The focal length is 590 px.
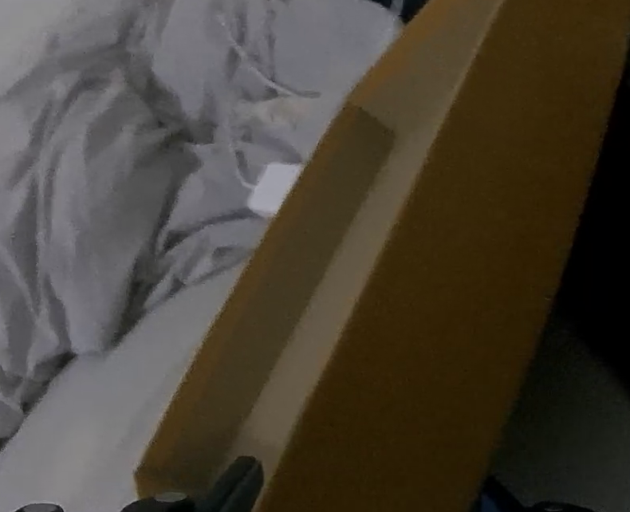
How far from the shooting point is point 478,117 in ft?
0.372

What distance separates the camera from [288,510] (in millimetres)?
87

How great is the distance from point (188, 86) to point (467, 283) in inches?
23.32

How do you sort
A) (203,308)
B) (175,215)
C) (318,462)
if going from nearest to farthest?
(318,462) → (203,308) → (175,215)

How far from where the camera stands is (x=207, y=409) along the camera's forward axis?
0.282 m

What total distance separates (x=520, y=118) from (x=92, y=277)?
1.687ft

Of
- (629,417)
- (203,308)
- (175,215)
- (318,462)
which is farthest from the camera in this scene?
(175,215)

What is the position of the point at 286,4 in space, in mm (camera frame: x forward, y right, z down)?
(555, -31, -248)

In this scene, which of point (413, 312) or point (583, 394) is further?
point (583, 394)

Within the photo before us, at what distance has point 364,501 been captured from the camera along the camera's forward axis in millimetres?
91

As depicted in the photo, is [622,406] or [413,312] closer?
[413,312]

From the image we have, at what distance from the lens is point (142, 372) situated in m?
0.472

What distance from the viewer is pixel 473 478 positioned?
99 millimetres

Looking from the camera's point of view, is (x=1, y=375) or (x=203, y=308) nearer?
(x=203, y=308)

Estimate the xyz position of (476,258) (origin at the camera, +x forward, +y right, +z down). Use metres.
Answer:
(0.108, 0.030, 0.000)

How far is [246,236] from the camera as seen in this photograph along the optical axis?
50.0 cm

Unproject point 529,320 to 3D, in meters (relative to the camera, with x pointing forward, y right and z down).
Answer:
(0.108, 0.040, 0.012)

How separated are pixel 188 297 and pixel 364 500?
1.473ft

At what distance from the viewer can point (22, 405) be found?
0.645 metres

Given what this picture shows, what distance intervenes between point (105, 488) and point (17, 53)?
88.1 centimetres

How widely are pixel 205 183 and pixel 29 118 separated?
0.302 meters

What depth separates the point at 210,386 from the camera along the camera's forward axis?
29.1 cm

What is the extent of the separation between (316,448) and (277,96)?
0.471 m
